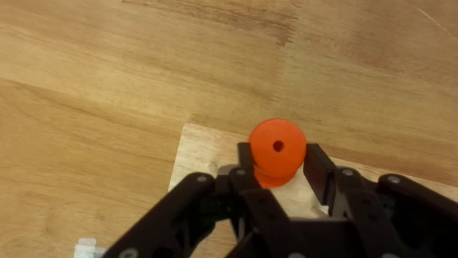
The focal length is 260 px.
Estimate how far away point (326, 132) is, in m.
0.207
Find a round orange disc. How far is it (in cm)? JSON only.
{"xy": [277, 142], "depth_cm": 16.3}
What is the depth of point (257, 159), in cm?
16.0
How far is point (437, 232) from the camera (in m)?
0.097
